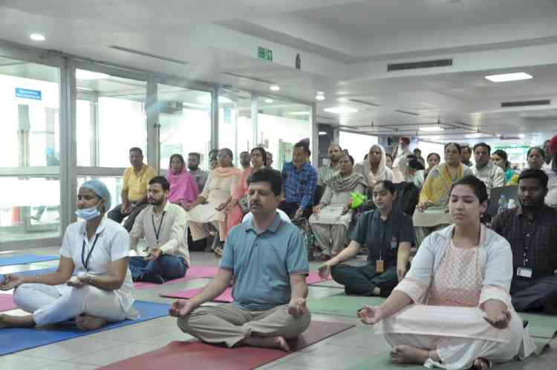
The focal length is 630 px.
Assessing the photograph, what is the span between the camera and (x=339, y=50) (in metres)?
9.77

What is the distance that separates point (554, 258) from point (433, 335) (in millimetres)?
1939

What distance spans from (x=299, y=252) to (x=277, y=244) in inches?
5.4

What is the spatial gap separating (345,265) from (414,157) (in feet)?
18.3

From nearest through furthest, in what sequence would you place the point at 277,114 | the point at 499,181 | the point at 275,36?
the point at 499,181
the point at 275,36
the point at 277,114

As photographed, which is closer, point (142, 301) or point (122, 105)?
point (142, 301)

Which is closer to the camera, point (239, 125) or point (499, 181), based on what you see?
point (499, 181)

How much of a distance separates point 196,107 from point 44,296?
24.1 ft

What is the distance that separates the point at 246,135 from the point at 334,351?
913 cm

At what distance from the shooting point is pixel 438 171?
6.94 m

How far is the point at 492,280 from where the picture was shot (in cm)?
293

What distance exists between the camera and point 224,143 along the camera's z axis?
1155 centimetres

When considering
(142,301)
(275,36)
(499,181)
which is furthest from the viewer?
(275,36)

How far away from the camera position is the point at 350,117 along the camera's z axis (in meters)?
17.7

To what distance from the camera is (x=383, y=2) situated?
8055 mm

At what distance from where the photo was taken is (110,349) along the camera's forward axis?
3500 mm

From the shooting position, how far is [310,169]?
7910 mm

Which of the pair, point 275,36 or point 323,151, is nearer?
point 275,36

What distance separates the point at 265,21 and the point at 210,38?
0.75m

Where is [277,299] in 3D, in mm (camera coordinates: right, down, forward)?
(-6, 638, 3502)

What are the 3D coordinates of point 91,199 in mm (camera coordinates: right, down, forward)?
(-1161, 90, 3916)

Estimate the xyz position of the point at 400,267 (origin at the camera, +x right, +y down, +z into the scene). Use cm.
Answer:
(88, 60, 455)

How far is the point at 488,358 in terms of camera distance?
9.75 feet
